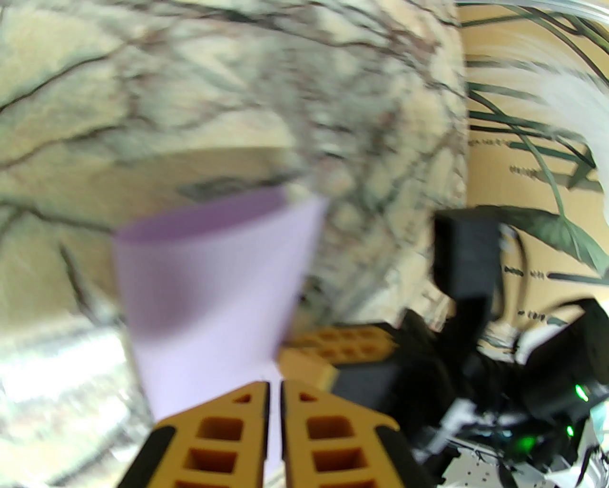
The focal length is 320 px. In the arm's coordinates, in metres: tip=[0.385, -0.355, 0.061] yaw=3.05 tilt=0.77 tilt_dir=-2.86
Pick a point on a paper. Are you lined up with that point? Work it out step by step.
Paper: at (210, 278)
Going straight down, the gripper lands at: (183, 327)
Error right in the image ≈ 0.014 m
Error up in the image ≈ 0.018 m
Image right, in the arm's axes = (cos(yaw), sin(yaw)) = (cos(3.05), sin(3.05)) = (-0.996, 0.091)
Image up, in the arm's axes = (-sin(yaw), cos(yaw)) = (-0.091, -0.996)
Move = error right · image right + error up · image up = 0.014 · (-0.996, 0.091) + 0.018 · (-0.091, -0.996) = (-0.016, -0.017) m
Target = tip + move = (0.385, -0.355) + (-0.016, -0.017) = (0.369, -0.372) m
Length of the move = √((-0.016)² + (-0.017)²) = 0.023 m
Lined up (within 0.02 m)? 0.023 ≥ 0.02, so no
